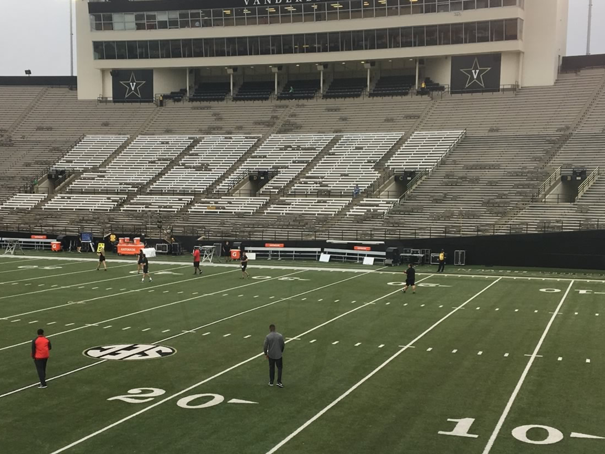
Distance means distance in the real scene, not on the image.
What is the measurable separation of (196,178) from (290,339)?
39735 millimetres

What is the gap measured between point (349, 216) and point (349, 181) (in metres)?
5.45

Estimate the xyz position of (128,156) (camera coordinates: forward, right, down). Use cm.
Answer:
(6560, -1412, -573)

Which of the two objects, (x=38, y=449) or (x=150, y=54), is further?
(x=150, y=54)

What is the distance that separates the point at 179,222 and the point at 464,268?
20.5m

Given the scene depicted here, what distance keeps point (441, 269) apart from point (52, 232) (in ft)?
87.3

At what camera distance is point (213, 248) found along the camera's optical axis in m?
47.0

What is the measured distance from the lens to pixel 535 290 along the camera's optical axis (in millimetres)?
32841

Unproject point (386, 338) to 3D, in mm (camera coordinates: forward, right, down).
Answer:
(21757, 2262, 3013)

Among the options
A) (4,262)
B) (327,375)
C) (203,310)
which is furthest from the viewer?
(4,262)

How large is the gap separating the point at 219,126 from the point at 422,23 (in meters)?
18.3

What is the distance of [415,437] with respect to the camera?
13082mm

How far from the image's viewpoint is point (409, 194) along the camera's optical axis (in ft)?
177

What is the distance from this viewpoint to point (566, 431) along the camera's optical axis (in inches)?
533

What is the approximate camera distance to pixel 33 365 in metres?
17.9

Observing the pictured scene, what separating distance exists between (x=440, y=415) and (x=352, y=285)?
19985 mm

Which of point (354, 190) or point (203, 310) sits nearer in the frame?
point (203, 310)

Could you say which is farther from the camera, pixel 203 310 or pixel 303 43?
pixel 303 43

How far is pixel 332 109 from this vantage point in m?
68.4

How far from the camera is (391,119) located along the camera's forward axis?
6514cm

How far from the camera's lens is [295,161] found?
200 ft

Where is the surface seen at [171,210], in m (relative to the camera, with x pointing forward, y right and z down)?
(56.10, -9.11, -1.16)

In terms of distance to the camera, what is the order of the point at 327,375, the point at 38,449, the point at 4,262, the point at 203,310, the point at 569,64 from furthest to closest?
1. the point at 569,64
2. the point at 4,262
3. the point at 203,310
4. the point at 327,375
5. the point at 38,449
